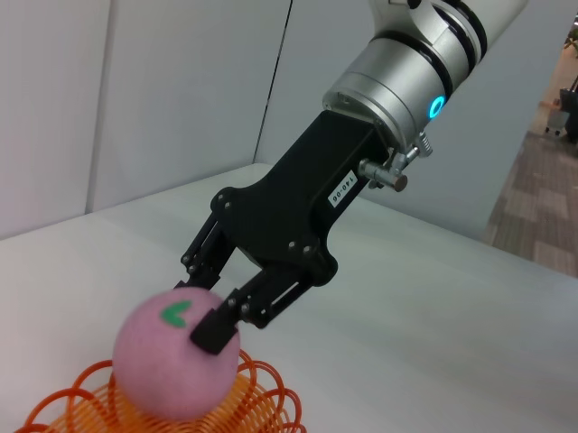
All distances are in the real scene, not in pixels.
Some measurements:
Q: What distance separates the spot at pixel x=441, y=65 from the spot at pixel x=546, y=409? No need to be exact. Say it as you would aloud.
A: Thirteen inches
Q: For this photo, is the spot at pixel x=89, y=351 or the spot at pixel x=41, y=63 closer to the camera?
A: The spot at pixel x=89, y=351
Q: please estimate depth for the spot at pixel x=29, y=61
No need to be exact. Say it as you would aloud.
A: Seventeen inches
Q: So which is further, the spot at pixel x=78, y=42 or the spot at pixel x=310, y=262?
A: The spot at pixel x=78, y=42
